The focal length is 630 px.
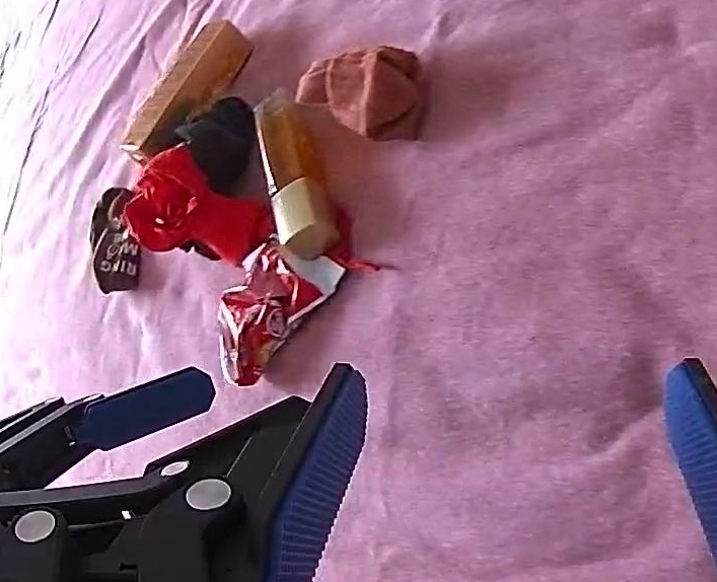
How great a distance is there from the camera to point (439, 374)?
31.0 centimetres

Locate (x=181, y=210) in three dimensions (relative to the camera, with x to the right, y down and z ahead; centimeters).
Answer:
(-11.7, -4.9, 39.3)

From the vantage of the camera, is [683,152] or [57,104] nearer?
[683,152]

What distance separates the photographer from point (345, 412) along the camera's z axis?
0.116m

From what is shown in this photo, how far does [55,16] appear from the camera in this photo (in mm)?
806

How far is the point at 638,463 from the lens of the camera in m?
0.244

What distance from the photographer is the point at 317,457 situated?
0.331 ft

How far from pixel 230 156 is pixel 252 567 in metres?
0.370

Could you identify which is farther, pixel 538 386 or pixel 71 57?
pixel 71 57

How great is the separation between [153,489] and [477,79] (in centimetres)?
28.3

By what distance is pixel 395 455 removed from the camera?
31.8 cm

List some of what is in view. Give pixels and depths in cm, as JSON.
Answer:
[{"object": "wrapper", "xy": [264, 316], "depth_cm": 36.6}]

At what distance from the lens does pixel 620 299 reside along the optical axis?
262mm

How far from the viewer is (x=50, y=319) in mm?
584

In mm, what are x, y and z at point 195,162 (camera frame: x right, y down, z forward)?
(-114, -83, 409)

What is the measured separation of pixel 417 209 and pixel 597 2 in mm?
153

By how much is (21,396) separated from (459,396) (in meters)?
0.530

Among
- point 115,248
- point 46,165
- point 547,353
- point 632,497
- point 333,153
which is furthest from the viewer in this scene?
point 46,165
